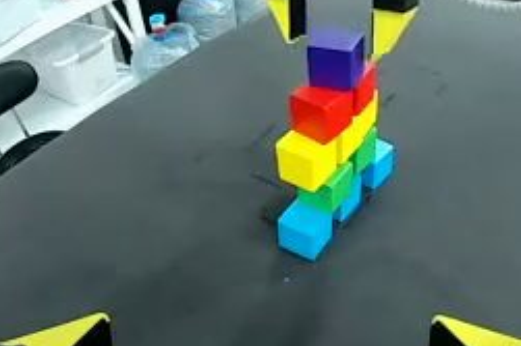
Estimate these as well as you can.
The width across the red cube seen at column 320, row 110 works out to 4.1 cm.
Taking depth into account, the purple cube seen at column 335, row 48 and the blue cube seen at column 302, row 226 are 12.7 cm apart.
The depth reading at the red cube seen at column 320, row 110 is 27.4 cm.
